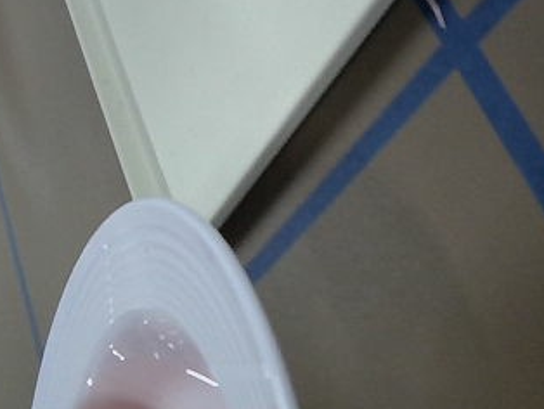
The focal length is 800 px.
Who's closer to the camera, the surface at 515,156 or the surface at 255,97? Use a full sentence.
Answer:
Measured from the camera, the closer of the surface at 515,156 and the surface at 255,97 is the surface at 515,156.
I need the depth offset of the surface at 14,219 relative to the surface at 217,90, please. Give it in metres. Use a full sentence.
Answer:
The surface at 14,219 sits deeper in the scene than the surface at 217,90, by 0.233 m.
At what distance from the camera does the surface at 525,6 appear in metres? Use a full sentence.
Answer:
The surface at 525,6 lies at roughly 0.236 m from the camera.
